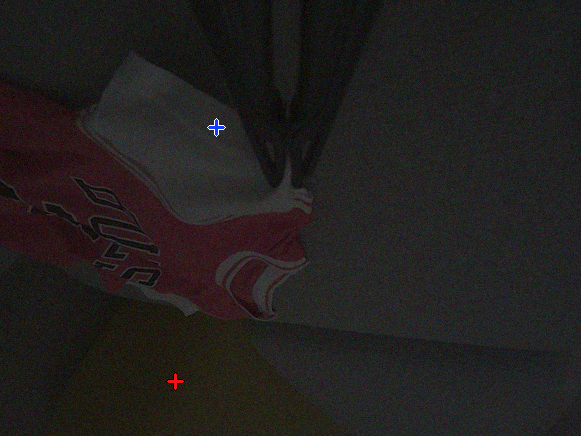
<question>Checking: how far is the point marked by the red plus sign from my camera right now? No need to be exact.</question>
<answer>roughly 0.55 meters</answer>
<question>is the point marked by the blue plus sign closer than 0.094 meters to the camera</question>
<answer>no</answer>
